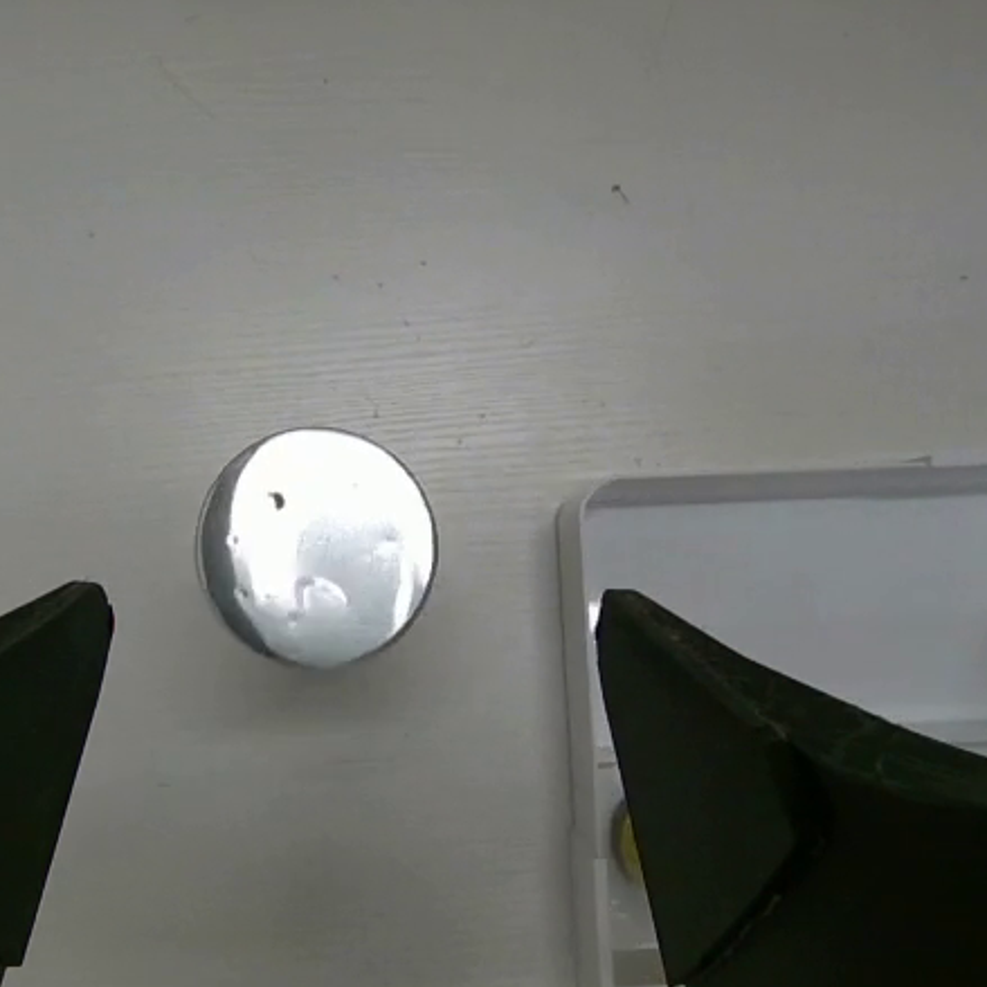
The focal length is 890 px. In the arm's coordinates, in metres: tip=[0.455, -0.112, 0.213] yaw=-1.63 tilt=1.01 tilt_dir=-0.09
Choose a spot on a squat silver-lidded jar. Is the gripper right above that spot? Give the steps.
Squat silver-lidded jar: at (318, 527)
Going straight down, the gripper lands at: (345, 609)
Offset right in the picture ≈ -0.007 m
Offset up in the picture ≈ 0.019 m
Picture right, in the arm's axes = (cos(yaw), sin(yaw)) = (cos(-1.63), sin(-1.63)) = (-0.059, -0.998)
Picture up, in the arm's axes = (-sin(yaw), cos(yaw)) = (0.998, -0.059)
Move = offset right * picture right + offset up * picture up = -0.007 * (-0.059, -0.998) + 0.019 * (0.998, -0.059) = (0.019, 0.006) m
New position = tip + move = (0.455, -0.112) + (0.019, 0.006) = (0.474, -0.106) m
Distance to move = sqrt(0.019^2 + 0.006^2) = 0.01992 m
Lined up (within 0.02 m)? 0.01992 < 0.02, so yes
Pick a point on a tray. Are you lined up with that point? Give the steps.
Tray: at (862, 583)
Going straight down, the gripper lands at: (345, 609)
Offset right in the picture ≈ 0.209 m
Offset up in the picture ≈ 0.011 m
Picture right, in the arm's axes = (cos(yaw), sin(yaw)) = (cos(-1.63), sin(-1.63)) = (-0.059, -0.998)
Picture up, in the arm's axes = (-sin(yaw), cos(yaw)) = (0.998, -0.059)
Move = offset right * picture right + offset up * picture up = 0.209 * (-0.059, -0.998) + 0.011 * (0.998, -0.059) = (-0.001, -0.209) m
New position = tip + move = (0.455, -0.112) + (-0.001, -0.209) = (0.454, -0.321) m
Distance to move = sqrt((-0.001)^2 + (-0.209)^2) = 0.209 m
Lined up (within 0.02 m)? 0.209 >= 0.02, so no
